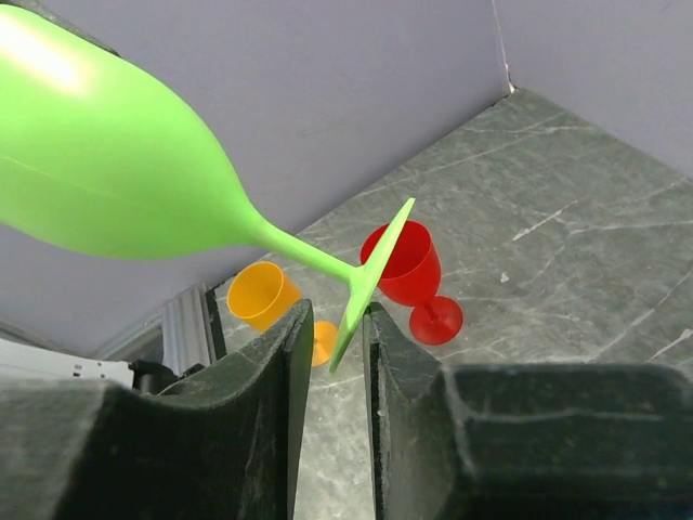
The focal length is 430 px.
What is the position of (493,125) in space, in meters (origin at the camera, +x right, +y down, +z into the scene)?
(0.250, -0.238, 0.766)

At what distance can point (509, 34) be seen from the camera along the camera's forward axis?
733 mm

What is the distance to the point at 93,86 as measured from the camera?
0.139 metres

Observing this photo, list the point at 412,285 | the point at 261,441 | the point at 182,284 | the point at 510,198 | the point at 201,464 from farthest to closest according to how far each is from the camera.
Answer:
1. the point at 182,284
2. the point at 510,198
3. the point at 412,285
4. the point at 261,441
5. the point at 201,464

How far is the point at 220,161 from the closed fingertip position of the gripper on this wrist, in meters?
0.076

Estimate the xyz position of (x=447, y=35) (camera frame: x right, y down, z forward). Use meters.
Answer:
(0.158, -0.376, 0.718)

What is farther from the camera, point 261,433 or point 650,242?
point 650,242

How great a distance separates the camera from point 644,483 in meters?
0.029

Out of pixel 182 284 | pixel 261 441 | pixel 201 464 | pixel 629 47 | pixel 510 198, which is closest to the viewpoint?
pixel 201 464

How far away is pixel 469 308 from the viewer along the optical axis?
57.8 cm

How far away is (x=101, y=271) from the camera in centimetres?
76.5

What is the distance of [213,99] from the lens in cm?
64.5

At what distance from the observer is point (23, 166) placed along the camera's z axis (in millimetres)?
136

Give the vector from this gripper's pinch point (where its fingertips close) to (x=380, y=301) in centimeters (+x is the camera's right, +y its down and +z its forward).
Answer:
(4.3, 5.1, 49.9)

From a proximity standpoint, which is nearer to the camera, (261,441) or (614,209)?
(261,441)

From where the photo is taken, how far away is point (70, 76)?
13.6 cm

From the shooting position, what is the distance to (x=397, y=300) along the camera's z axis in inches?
19.47

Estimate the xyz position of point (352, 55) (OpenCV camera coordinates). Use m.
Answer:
(-0.004, -0.323, 0.681)

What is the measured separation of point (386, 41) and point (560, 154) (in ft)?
1.086

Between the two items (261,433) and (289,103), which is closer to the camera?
(261,433)

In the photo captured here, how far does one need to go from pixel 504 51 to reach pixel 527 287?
1.555 ft

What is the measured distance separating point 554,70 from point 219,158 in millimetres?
691

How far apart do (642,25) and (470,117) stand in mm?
365

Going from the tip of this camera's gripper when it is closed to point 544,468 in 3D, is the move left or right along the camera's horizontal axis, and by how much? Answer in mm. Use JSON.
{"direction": "right", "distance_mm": 16}

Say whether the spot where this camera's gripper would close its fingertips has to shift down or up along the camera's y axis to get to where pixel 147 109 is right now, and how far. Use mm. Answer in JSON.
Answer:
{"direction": "up", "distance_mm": 68}

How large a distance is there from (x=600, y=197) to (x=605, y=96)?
0.152 metres

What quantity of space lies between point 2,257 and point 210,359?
14.61 inches
